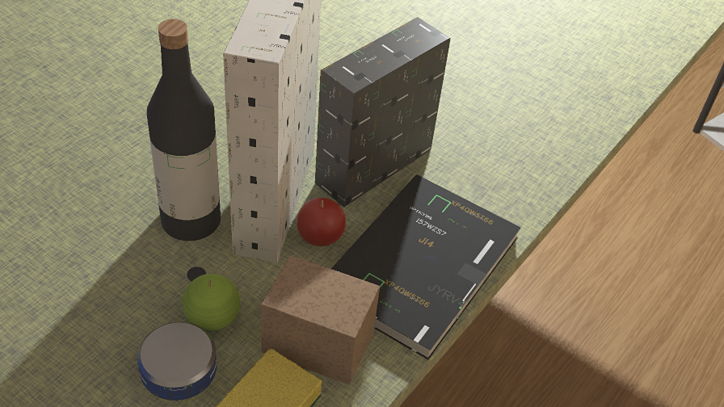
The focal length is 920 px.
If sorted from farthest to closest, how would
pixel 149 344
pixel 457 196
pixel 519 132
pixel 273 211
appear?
pixel 519 132 > pixel 457 196 > pixel 273 211 > pixel 149 344

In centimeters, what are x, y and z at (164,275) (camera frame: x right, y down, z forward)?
(-24.0, 8.8, 112.0)

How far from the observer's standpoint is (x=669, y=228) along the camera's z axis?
2317 mm

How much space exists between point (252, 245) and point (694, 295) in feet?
4.602

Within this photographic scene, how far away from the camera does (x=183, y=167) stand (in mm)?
1064

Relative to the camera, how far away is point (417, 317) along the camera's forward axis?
3.542ft

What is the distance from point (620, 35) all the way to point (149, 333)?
932mm

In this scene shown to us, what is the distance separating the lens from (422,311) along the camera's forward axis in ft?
3.565

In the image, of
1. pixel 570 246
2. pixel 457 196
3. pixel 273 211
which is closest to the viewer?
pixel 273 211

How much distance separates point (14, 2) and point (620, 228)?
4.963 feet

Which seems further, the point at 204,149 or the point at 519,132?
the point at 519,132

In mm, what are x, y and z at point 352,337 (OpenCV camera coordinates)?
(-10, 140, 968)

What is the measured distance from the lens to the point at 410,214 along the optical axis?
119.0cm

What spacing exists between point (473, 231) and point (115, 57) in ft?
2.012

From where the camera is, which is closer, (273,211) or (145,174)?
(273,211)

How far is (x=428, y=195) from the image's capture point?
1215 millimetres

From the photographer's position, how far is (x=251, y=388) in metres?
0.986

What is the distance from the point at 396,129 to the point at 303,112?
0.137 meters

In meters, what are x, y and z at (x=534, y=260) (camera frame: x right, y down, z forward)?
(0.414, 0.137, 2.214)

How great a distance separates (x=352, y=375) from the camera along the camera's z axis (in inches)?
40.64

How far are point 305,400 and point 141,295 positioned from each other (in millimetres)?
254

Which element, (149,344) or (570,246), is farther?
(570,246)

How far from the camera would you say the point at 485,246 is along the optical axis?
1.162m
